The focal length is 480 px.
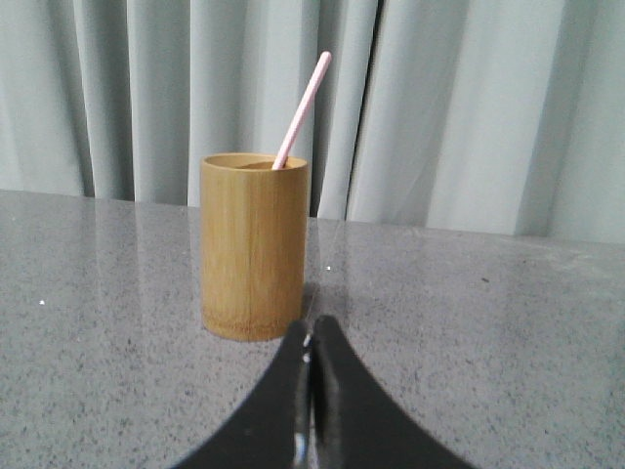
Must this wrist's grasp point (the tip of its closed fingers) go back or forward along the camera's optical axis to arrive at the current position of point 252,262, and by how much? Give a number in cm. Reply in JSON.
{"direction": "forward", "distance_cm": 21.7}

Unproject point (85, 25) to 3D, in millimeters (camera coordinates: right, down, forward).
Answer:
(-306, -269, 663)

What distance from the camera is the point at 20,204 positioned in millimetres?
680

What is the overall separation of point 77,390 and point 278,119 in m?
0.471

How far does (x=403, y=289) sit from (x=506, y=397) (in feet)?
0.551

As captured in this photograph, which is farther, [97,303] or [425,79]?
[425,79]

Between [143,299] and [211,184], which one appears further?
[143,299]

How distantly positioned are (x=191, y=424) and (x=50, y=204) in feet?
1.764

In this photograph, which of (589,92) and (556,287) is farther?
(589,92)

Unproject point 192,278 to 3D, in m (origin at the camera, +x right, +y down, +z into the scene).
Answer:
(-0.112, 0.054, 0.463)

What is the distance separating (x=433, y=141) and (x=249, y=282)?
1.447 ft

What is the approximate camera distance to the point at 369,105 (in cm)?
65.8

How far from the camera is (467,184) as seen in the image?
0.688 meters

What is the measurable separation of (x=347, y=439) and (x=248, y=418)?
16mm

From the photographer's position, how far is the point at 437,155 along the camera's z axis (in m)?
0.695

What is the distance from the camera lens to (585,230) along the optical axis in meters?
0.672

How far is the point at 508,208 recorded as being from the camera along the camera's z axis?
66.6 cm

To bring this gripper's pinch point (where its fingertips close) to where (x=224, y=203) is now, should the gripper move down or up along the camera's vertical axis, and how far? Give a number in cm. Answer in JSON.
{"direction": "up", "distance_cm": 4.5}

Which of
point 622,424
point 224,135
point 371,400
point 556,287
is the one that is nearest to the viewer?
point 371,400

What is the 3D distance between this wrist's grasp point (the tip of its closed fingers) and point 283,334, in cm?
25.1

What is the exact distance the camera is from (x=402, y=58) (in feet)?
2.057

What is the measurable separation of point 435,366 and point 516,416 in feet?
0.199

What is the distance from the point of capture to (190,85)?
676mm

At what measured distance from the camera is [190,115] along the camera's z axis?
0.685 meters

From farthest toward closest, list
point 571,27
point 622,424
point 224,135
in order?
point 224,135, point 571,27, point 622,424

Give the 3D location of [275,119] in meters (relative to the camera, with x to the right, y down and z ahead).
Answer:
(-0.048, -0.147, 0.683)

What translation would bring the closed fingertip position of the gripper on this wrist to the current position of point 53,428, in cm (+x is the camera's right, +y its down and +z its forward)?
(-13.9, 7.7, 14.1)
